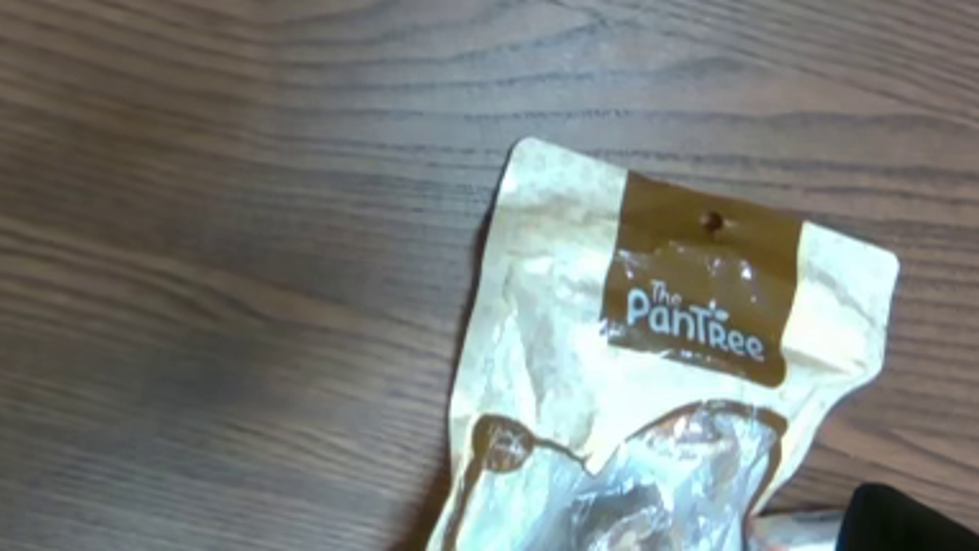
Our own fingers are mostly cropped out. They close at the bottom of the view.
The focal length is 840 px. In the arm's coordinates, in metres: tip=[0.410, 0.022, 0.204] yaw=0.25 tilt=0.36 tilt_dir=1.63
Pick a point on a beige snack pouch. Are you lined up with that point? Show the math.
Beige snack pouch: pixel (652, 411)
Spot straight below the gripper: (342, 270)
Gap right in the image ≈ 0.108 m
Gap up in the image ≈ -0.045 m
Image right, in the arm's axes = (cos(yaw), sin(yaw)) = (cos(0.25), sin(0.25)) = (0.969, 0.247)
Image up, in the arm's axes = (-sin(yaw), cos(yaw)) = (-0.247, 0.969)
Move = gap right * image right + gap up * image up = 0.108 * (0.969, 0.247) + (-0.045) * (-0.247, 0.969) = (0.116, -0.017) m
New position = tip + move = (0.410, 0.022) + (0.116, -0.017) = (0.526, 0.005) m
Length of the move = sqrt(0.116^2 + (-0.017)^2) = 0.117 m
Lined up (within 0.02 m)? 0.117 >= 0.02, so no
